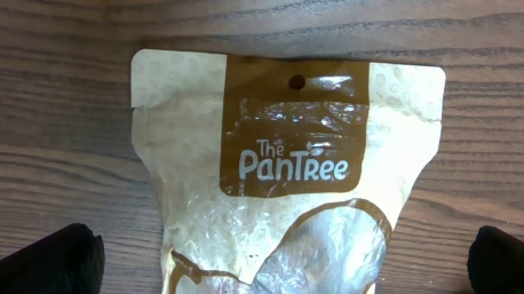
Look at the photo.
Depth-wise, along the approach, the packet near (286, 147) lies in front of the fingers by 0.08 m.
